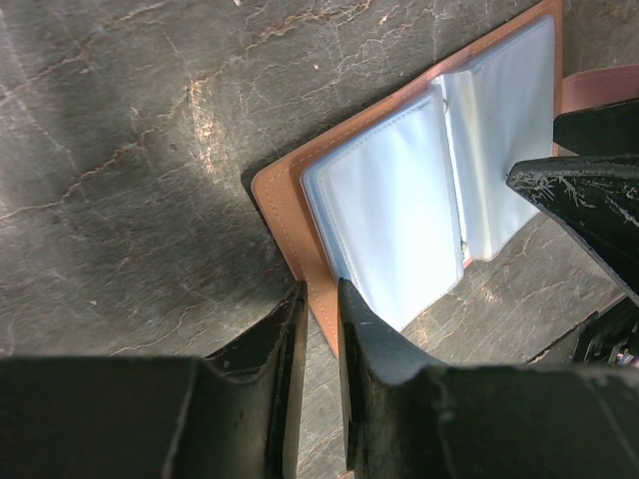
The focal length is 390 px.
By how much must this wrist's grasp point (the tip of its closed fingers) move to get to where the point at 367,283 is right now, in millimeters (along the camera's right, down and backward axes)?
(19, -2, -9)

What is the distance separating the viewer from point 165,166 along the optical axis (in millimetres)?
108

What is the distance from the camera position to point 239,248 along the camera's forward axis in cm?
13.1

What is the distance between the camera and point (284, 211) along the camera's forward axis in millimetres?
132

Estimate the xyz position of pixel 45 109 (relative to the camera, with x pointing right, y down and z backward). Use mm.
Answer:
(-65, -30, -89)

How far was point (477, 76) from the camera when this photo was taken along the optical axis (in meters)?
0.149

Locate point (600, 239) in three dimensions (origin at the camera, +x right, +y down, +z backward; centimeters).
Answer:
(11.2, -0.1, -15.8)

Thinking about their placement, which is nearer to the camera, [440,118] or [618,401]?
[618,401]

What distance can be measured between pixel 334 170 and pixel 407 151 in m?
0.032

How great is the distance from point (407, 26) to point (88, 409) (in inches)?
5.63

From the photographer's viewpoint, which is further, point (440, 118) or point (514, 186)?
point (514, 186)

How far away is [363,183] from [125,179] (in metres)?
0.076

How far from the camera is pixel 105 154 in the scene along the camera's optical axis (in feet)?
0.325

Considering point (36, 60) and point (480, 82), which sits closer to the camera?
point (36, 60)

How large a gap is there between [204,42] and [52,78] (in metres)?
0.037

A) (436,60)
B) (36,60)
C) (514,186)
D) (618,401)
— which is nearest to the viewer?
(618,401)

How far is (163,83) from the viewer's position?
0.100 m

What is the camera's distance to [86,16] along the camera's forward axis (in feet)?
0.286

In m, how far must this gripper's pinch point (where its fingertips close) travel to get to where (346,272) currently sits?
0.013

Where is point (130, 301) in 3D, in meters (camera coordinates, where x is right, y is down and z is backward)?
(-0.059, 0.018, -0.117)

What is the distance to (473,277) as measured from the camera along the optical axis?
21.8 cm

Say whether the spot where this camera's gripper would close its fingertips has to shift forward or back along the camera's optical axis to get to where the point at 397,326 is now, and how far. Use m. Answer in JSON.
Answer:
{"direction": "forward", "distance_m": 0.029}

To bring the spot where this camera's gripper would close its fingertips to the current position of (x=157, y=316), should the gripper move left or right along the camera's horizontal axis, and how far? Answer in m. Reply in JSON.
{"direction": "left", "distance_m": 0.051}

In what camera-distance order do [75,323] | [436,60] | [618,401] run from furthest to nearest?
[436,60], [75,323], [618,401]

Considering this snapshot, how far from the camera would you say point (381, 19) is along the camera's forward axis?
12.7 centimetres

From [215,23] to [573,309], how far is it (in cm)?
34.4
